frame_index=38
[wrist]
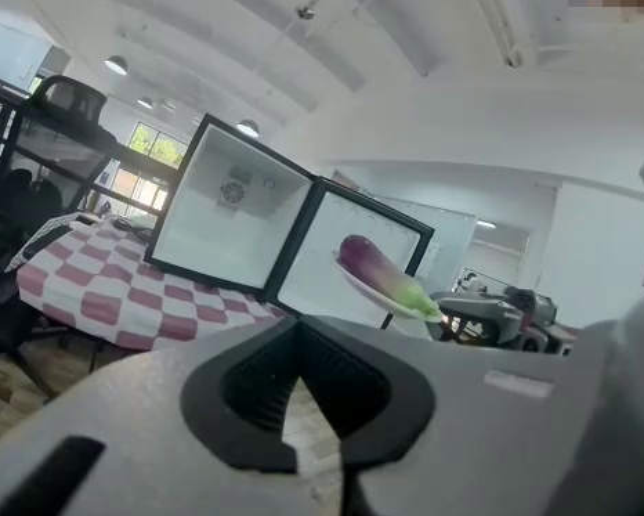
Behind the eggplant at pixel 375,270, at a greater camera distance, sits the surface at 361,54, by 2.1 m.
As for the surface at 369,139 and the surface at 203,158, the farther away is the surface at 369,139.
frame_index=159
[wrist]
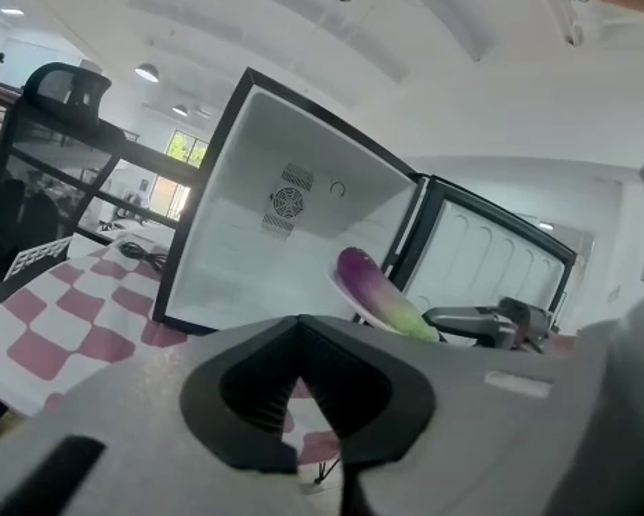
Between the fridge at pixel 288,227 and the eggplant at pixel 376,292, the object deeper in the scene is the fridge.
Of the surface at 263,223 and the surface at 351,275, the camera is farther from the surface at 263,223.
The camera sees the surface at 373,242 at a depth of 0.5 m.
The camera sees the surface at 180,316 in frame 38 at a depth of 0.4 m.
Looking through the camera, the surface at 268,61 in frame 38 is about 2.7 m away.
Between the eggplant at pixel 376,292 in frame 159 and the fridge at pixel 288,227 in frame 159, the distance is 0.4 m.
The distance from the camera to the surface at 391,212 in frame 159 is 0.5 m.
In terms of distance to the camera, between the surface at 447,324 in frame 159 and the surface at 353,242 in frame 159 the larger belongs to the surface at 353,242 in frame 159.
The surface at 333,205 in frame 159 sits 0.6 m from the camera.
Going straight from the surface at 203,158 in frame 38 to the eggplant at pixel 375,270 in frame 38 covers 0.7 m.
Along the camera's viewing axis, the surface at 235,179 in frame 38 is 0.7 m out.
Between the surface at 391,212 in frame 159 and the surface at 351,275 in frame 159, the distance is 0.3 m.
